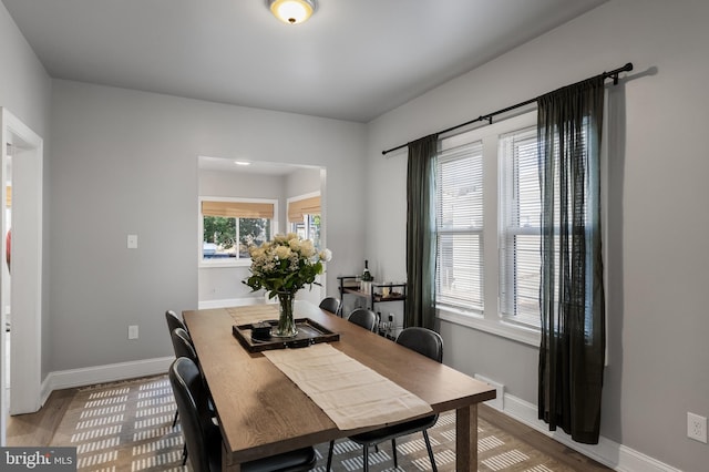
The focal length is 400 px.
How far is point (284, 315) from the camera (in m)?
2.219
